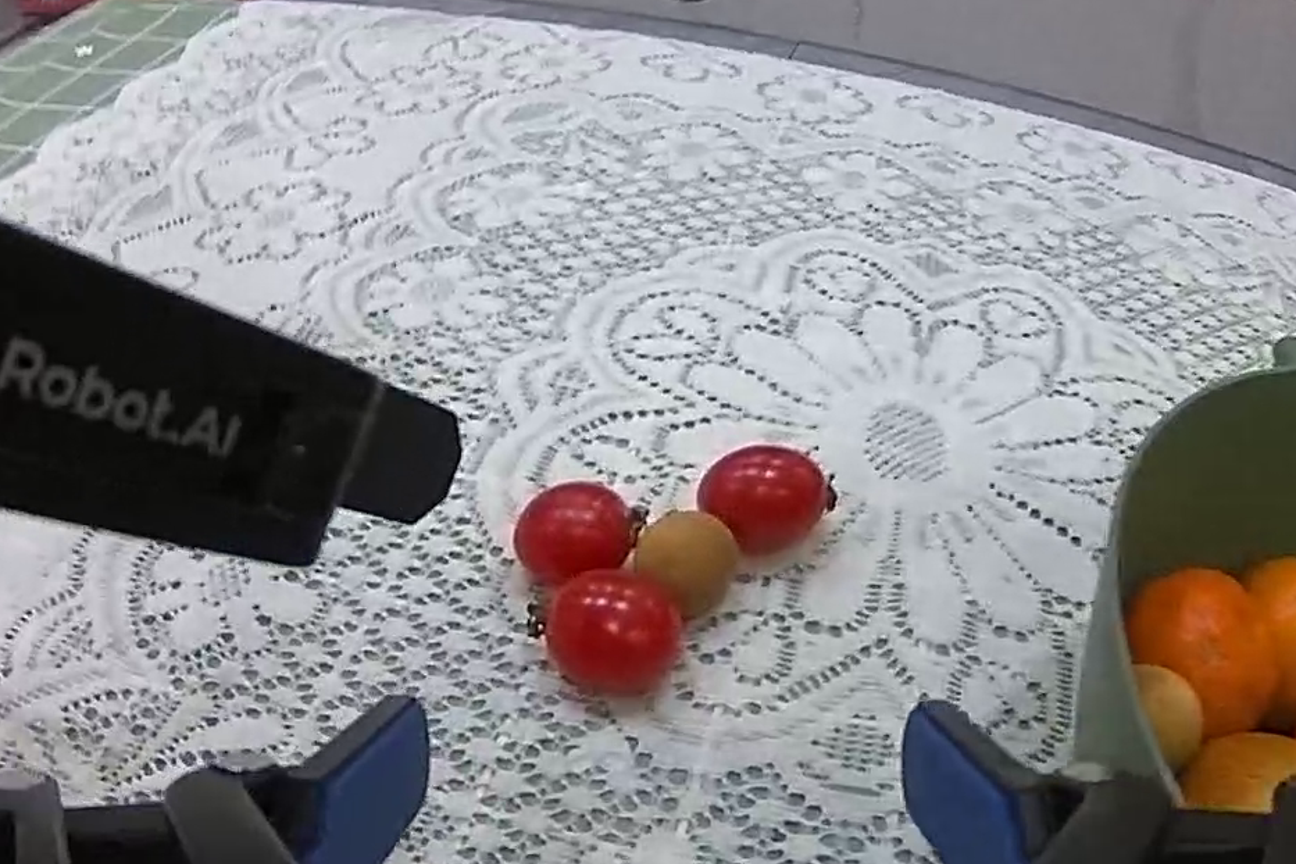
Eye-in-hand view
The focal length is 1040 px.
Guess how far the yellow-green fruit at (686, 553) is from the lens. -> around 260mm
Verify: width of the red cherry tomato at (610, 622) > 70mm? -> nope
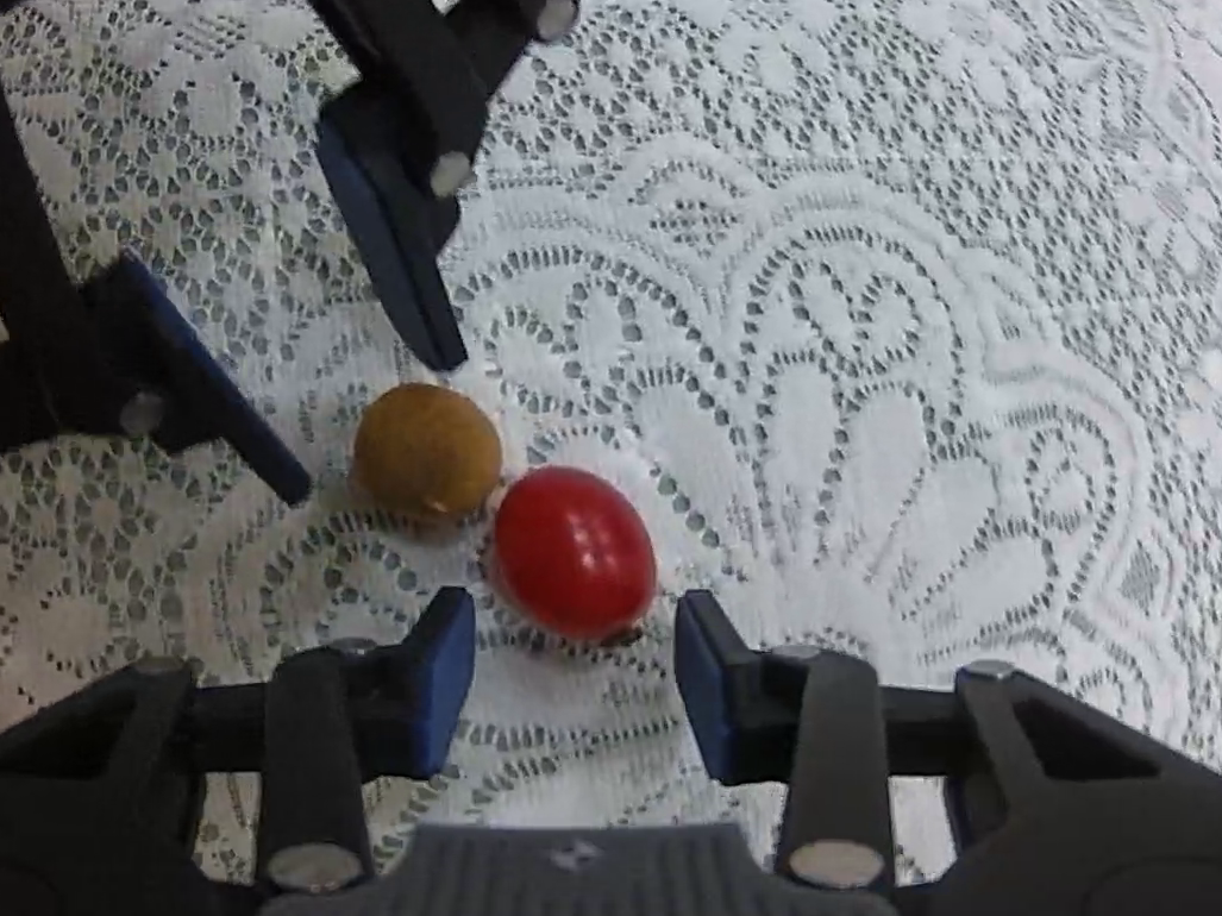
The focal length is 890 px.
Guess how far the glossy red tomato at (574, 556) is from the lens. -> around 159mm
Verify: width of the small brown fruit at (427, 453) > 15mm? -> yep
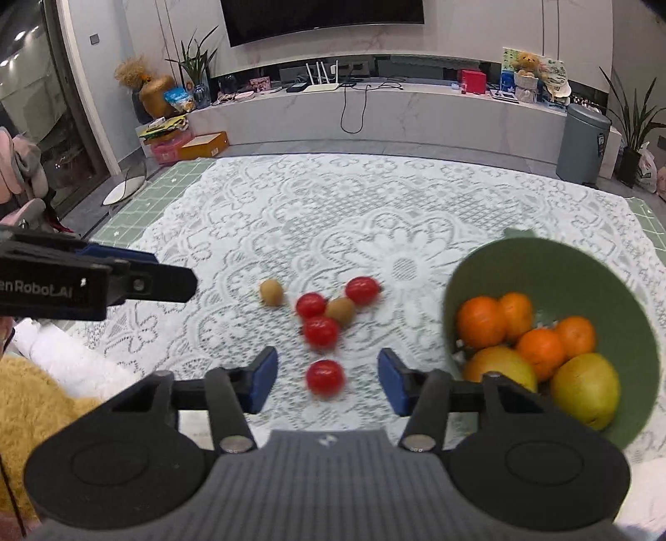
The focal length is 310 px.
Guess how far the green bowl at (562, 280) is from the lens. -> around 232mm
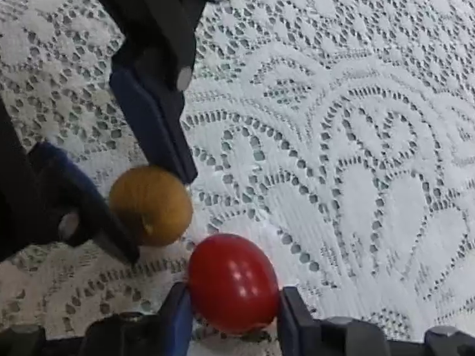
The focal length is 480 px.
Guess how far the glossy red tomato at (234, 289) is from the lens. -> around 140mm
